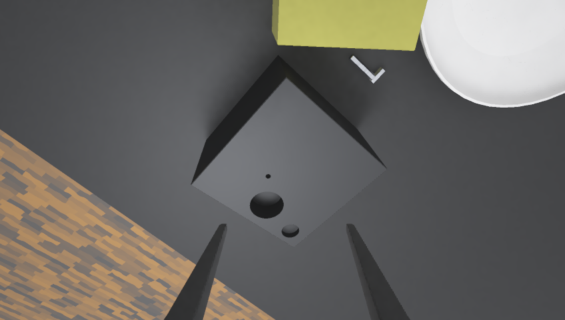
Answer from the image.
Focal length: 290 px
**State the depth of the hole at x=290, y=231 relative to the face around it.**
0.5 cm.

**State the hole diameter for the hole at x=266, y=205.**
2.7 cm.

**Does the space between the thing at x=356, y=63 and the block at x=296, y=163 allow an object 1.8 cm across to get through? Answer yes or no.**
Yes.

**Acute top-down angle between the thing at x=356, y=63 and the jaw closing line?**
40 degrees.

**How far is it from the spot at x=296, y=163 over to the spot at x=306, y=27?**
9.2 cm.

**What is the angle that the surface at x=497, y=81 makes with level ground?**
24 degrees.

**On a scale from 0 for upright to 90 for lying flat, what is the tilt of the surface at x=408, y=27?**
90 degrees.

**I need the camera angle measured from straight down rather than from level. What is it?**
30 degrees.

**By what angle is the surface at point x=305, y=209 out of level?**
0 degrees.

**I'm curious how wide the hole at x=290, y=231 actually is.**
1.5 cm.

